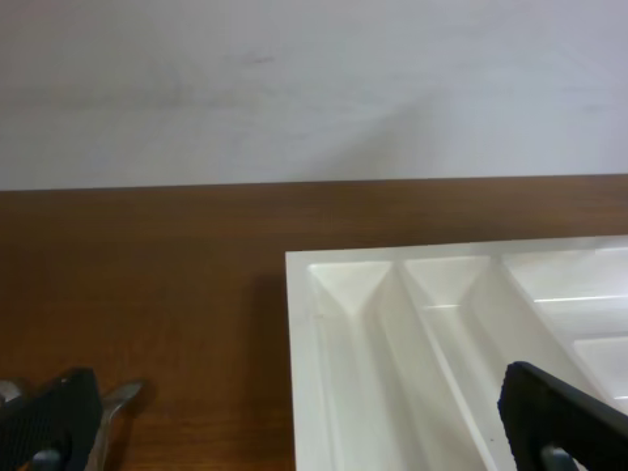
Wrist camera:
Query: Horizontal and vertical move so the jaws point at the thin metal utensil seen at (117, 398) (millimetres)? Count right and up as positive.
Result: (-128, -156)
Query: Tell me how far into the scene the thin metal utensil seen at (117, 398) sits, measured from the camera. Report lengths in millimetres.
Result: 290
